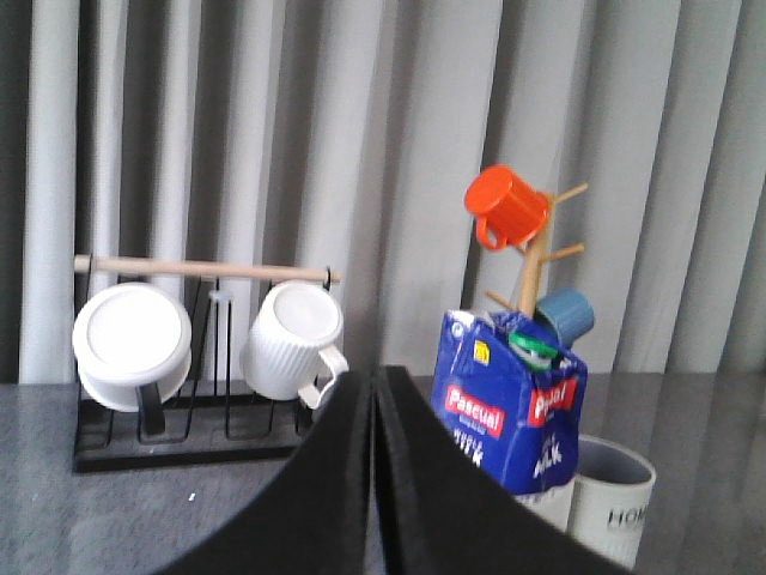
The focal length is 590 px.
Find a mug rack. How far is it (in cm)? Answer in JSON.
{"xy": [217, 419], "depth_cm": 61.5}
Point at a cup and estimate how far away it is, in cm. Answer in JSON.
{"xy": [296, 328], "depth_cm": 51.6}
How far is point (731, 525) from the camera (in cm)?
54.8
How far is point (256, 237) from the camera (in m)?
0.707
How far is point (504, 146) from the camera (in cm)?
82.4
